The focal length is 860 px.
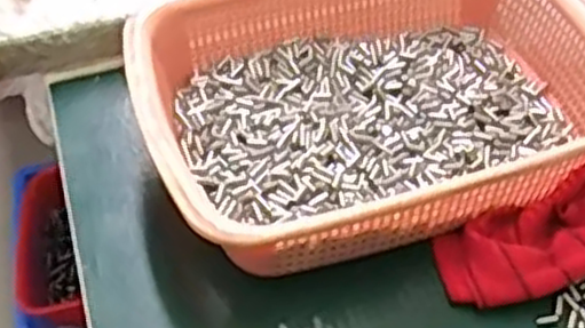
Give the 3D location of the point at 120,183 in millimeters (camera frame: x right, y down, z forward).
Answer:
(-109, 12, 558)

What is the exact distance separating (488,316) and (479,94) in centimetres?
16.3

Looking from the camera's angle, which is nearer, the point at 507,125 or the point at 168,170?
the point at 168,170

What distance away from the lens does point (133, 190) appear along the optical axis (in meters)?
0.55

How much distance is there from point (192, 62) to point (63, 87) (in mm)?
100

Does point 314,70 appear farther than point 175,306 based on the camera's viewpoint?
Yes

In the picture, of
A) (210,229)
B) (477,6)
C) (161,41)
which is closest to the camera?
(210,229)

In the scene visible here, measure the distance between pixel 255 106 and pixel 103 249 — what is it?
0.433 ft

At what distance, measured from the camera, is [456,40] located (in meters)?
0.63

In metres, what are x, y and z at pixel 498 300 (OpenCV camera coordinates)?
(0.117, 0.078, 0.481)

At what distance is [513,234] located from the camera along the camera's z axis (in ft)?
1.66

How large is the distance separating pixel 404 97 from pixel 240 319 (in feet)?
0.62

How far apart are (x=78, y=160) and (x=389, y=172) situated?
207 millimetres

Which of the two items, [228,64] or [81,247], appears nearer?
[81,247]

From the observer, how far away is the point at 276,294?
50.5 cm

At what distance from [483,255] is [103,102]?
291 millimetres

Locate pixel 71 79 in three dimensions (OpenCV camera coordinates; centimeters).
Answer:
(-15.7, -6.0, 62.7)

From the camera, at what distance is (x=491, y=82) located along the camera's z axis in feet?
1.93

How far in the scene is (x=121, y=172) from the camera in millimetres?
567

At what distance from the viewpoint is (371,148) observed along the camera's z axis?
0.54 metres

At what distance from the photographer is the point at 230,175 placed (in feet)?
1.67

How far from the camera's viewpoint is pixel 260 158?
522 mm

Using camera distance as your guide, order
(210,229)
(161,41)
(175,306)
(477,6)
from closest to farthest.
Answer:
(210,229)
(175,306)
(161,41)
(477,6)
